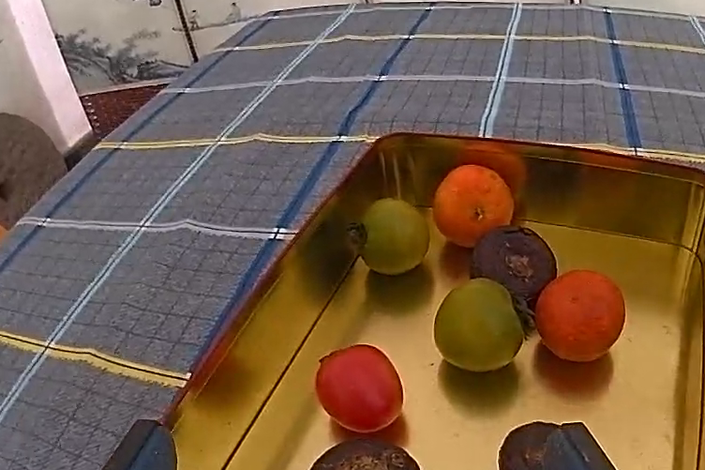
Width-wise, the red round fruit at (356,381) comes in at 3.0 cm.
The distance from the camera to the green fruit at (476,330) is 21.6 cm.
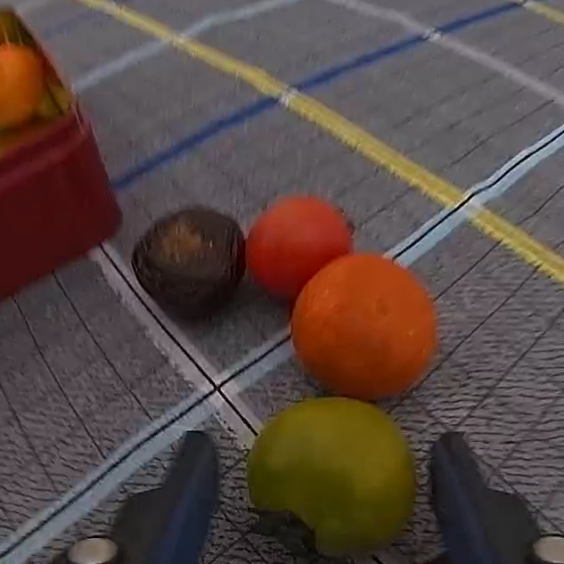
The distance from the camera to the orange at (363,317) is 13.1 cm.
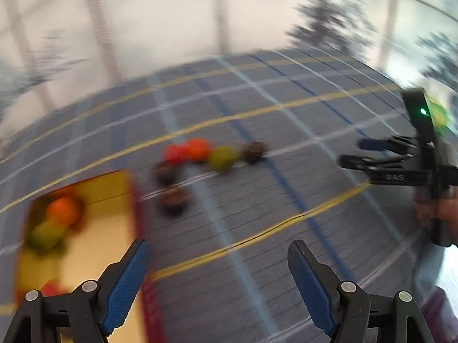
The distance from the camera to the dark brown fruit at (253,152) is 29.0 cm.
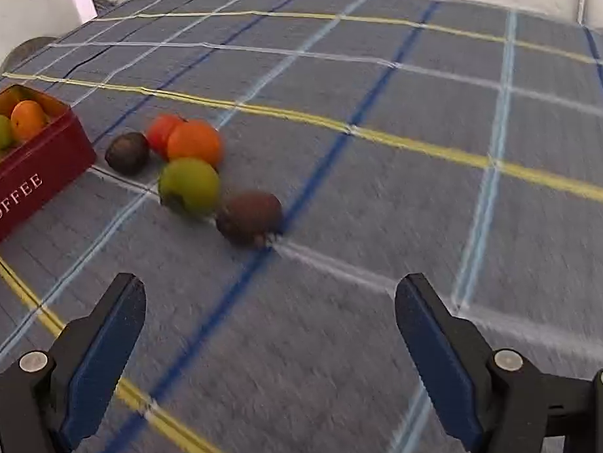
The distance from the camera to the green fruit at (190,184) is 22.8 cm.
